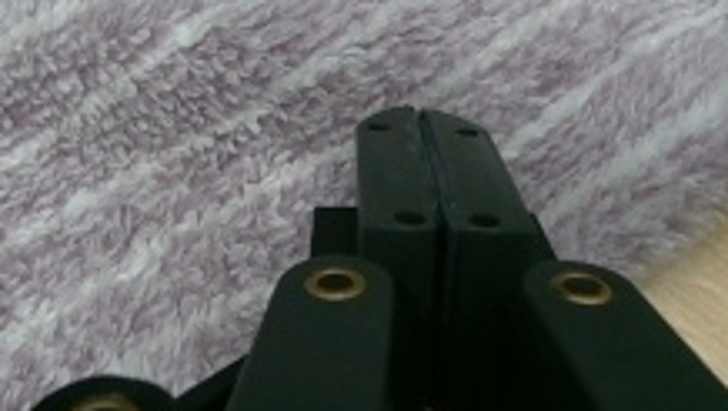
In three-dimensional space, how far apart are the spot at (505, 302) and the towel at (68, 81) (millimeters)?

79 mm

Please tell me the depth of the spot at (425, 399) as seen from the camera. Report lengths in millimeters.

79 mm

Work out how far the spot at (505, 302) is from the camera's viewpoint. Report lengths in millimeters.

74 mm

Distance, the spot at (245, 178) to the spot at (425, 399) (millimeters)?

45 mm

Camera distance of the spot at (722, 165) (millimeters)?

103 mm

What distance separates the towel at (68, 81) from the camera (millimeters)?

114 mm

